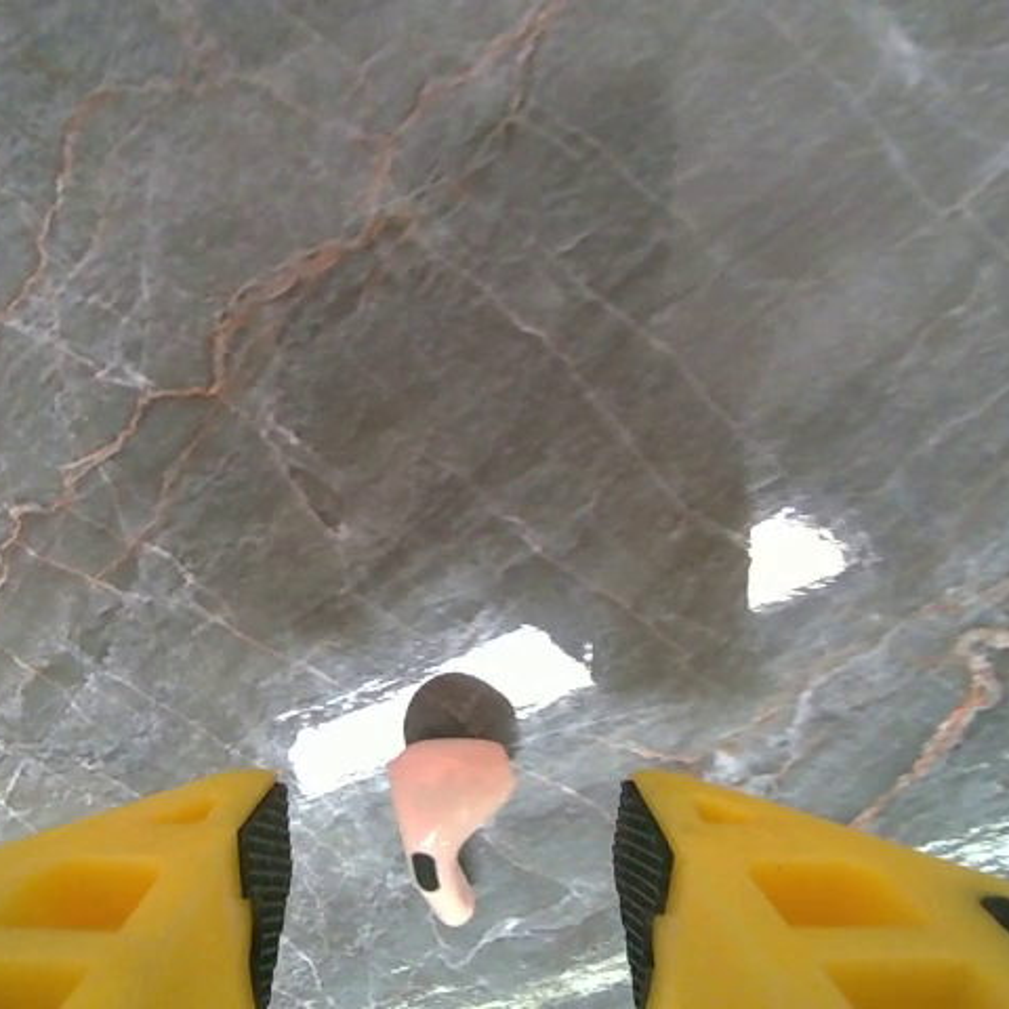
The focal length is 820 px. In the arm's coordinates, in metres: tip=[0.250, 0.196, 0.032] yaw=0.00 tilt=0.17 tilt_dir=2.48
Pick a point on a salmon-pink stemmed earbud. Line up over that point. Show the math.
Salmon-pink stemmed earbud: at (450, 795)
Going straight down, the gripper lands at: (467, 729)
Gap right in the picture ≈ -0.001 m
Gap up in the picture ≈ -0.007 m
Picture right, in the arm's axes = (cos(yaw), sin(yaw)) = (cos(0.00), sin(0.00)) = (1.000, 0.000)
Picture up, in the arm's axes = (-sin(yaw), cos(yaw)) = (0.000, 1.000)
Move = gap right · picture right + gap up · picture up = -0.001 · (1.000, 0.000) + (-0.007) · (0.000, 1.000) = (-0.001, -0.007) m
Target = tip + move = (0.250, 0.196) + (-0.001, -0.007) = (0.249, 0.189) m
Distance to move = √((-0.001)² + (-0.007)²) = 0.007 m
Lined up before the move (within 0.02 m)? 0.007 < 0.02, so yes
